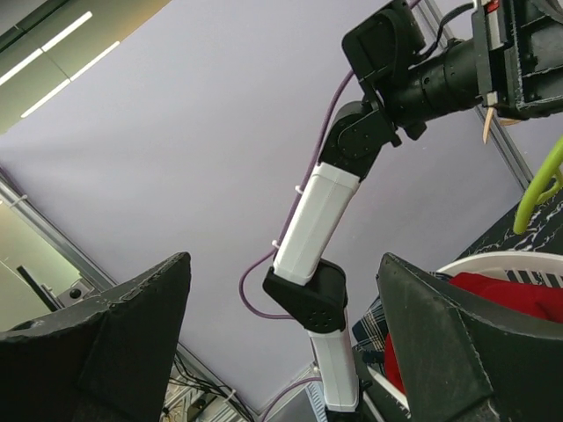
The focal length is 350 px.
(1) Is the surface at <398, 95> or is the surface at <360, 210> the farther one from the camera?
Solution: The surface at <360, 210> is further away.
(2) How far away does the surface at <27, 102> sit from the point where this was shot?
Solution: I'd say 198.4 centimetres.
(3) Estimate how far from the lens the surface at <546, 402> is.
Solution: The camera is 5.7 centimetres from the surface at <546, 402>.
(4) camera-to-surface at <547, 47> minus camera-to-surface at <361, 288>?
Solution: I'd say -71.6 centimetres.
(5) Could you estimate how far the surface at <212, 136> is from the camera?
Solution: Approximately 81.9 centimetres.
